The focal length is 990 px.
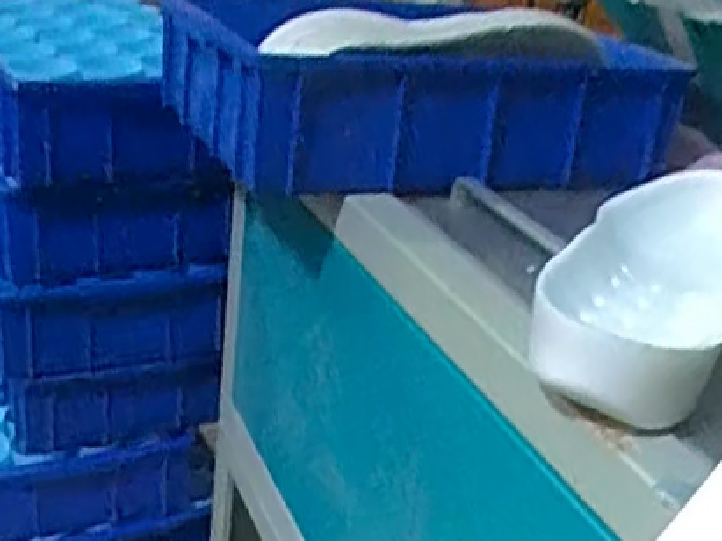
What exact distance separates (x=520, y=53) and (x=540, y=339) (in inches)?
13.71

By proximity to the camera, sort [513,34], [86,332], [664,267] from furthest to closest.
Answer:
[86,332]
[513,34]
[664,267]

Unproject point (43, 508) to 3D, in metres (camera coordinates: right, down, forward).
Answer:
(-0.351, 0.263, 1.103)

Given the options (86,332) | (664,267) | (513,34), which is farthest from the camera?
(86,332)

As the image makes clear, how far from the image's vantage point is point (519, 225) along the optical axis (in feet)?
2.567

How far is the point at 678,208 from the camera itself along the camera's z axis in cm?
62.8

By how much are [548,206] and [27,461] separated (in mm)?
627

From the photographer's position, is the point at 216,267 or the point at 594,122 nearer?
the point at 594,122

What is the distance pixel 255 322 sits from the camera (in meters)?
0.969

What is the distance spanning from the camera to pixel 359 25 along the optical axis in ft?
3.050

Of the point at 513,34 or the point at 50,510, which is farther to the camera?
the point at 50,510

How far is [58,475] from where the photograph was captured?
1.073 meters

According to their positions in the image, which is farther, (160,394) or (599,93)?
(160,394)

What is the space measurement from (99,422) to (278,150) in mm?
456

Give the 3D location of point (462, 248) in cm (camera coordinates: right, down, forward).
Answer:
(8.1, -1.8, 78.6)

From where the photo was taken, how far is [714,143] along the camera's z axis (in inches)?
33.90

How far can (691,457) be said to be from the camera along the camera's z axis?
482 millimetres

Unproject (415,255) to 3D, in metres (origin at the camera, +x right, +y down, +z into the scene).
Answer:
(0.043, -0.012, 0.784)

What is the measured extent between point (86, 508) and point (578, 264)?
76.2 cm

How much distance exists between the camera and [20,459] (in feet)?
3.483

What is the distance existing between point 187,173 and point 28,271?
189mm

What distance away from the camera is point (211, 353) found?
1086 mm

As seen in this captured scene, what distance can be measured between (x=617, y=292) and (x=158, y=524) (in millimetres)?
776
